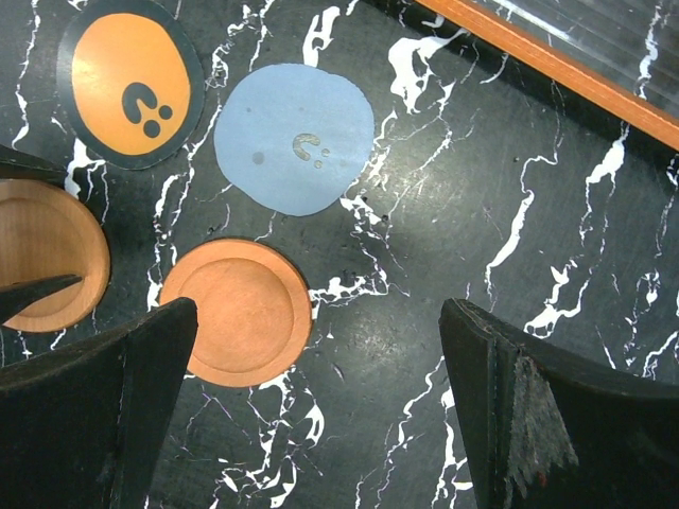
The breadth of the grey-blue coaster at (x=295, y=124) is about 8.3 centimetres.
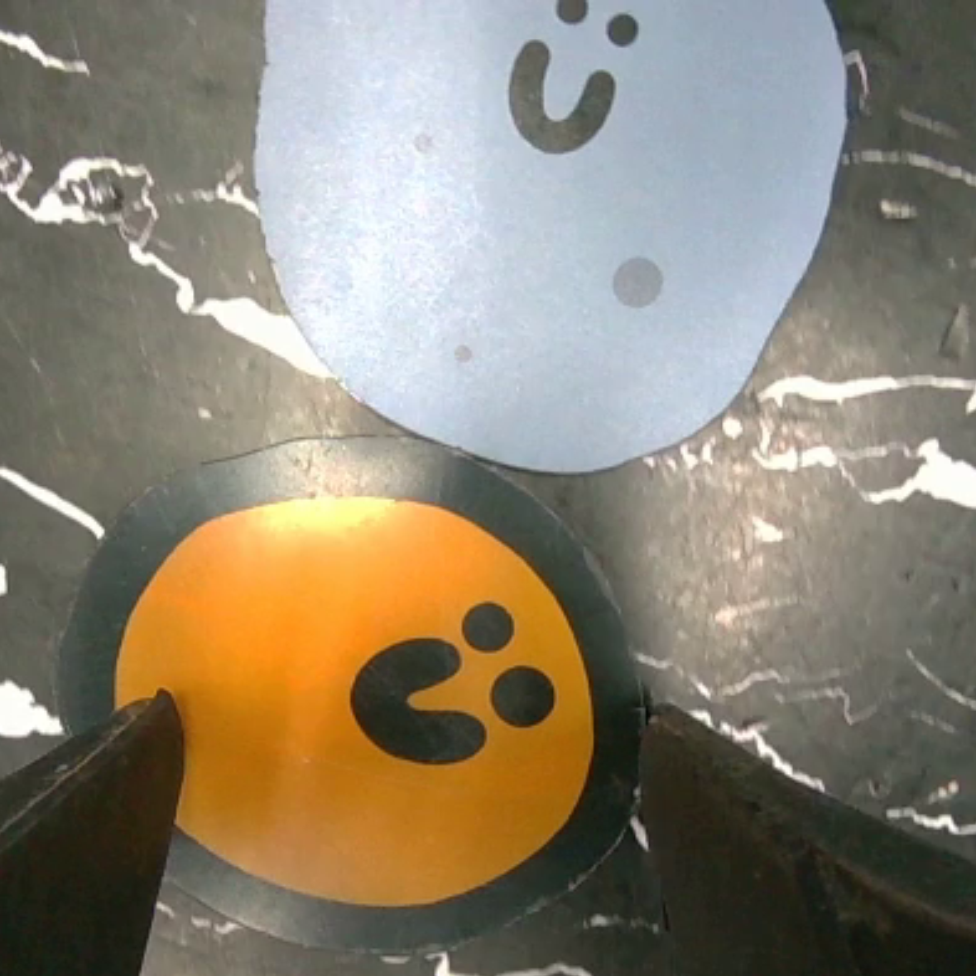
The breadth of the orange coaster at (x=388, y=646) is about 7.1 centimetres.
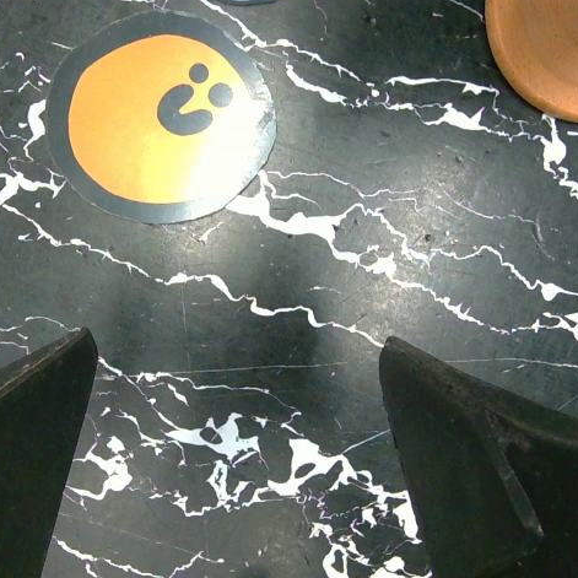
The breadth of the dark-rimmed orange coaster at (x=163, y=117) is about 8.7 centimetres.
